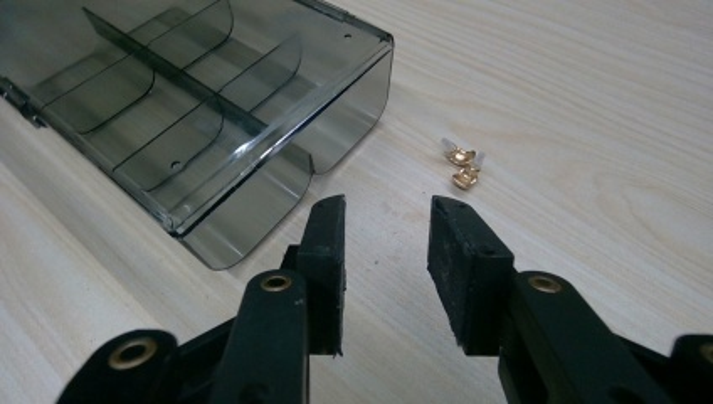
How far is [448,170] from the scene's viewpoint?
0.606 feet

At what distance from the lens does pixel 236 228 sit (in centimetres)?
14.0

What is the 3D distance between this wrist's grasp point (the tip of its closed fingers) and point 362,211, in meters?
0.061

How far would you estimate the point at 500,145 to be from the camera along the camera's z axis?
19.2cm

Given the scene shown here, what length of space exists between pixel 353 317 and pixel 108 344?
0.102 meters

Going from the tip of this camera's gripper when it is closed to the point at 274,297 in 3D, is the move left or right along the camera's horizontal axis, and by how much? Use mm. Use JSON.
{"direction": "left", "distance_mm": 23}

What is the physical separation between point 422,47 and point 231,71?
121 mm

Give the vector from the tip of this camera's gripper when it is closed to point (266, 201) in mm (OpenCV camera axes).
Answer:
(-45, -7, 35)

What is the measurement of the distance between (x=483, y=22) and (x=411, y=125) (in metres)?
0.108

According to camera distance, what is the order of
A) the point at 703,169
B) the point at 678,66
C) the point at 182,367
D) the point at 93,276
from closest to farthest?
the point at 182,367
the point at 93,276
the point at 703,169
the point at 678,66

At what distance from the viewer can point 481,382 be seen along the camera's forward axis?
13.4cm

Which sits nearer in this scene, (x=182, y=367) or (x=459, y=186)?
(x=182, y=367)

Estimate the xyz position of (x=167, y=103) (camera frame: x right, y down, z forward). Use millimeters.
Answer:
(-107, -56, 207)

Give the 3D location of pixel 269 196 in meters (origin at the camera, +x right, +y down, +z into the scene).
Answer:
(-0.034, -0.002, 0.147)

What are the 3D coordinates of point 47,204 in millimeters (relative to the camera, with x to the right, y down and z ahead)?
(-150, 1, 176)

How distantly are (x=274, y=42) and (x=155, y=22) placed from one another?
0.301 ft

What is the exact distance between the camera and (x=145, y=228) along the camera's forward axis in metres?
0.169

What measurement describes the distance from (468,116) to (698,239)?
119mm

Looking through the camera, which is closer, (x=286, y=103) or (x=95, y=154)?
(x=95, y=154)

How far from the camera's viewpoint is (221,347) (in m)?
0.066

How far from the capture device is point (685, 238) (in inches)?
6.45

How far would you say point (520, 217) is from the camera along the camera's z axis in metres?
0.170

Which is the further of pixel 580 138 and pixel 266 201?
pixel 580 138

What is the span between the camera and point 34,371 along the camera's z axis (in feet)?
0.455

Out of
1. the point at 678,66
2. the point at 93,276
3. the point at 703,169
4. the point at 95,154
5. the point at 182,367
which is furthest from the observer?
the point at 678,66

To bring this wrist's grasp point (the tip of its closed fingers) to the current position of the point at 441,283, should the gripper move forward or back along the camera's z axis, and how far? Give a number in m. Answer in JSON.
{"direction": "back", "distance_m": 0.018}

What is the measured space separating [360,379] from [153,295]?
0.093 meters
